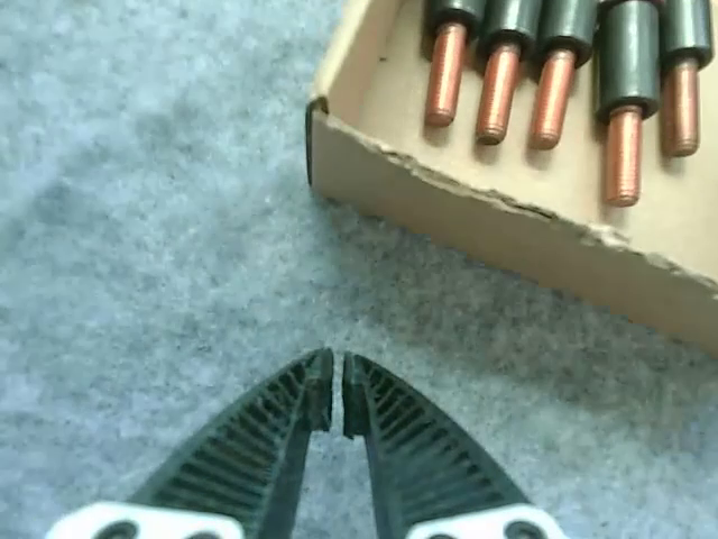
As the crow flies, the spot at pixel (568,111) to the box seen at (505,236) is 7.0 cm.
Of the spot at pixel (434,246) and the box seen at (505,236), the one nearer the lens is the box seen at (505,236).
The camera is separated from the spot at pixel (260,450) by 9.2 cm.
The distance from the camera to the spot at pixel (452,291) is 15.2 cm.
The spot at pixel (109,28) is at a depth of 15.5 cm.
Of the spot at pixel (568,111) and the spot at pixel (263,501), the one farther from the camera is the spot at pixel (568,111).
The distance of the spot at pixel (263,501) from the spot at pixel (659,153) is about 16.4 cm.
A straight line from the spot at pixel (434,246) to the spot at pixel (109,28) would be 12.0 cm long.
